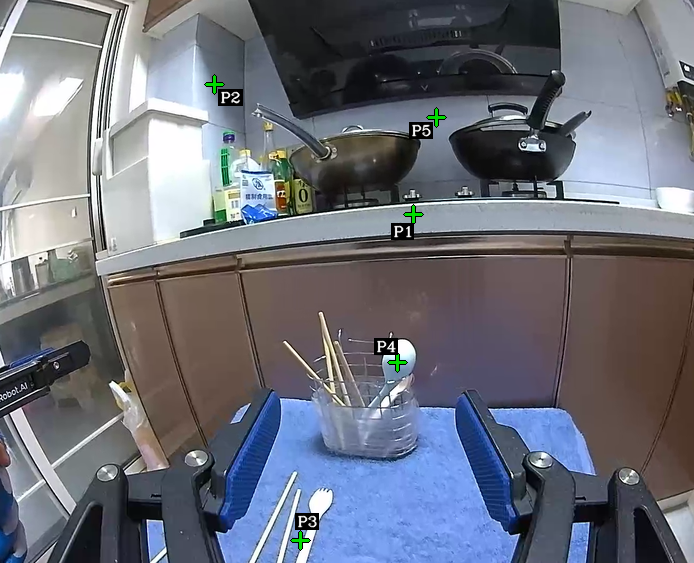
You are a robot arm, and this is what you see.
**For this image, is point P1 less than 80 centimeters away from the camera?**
yes

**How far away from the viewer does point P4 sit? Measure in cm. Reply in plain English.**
It's roughly 36.2 centimeters from the lens.

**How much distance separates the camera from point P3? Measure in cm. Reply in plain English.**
Roughly 27.3 centimeters from the viewpoint.

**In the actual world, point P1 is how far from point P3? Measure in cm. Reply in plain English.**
About 44.7 centimeters, straight-line.

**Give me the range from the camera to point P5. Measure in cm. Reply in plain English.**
The depth is 91.1 centimeters.

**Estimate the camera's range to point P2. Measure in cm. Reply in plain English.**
About 90.6 centimeters.

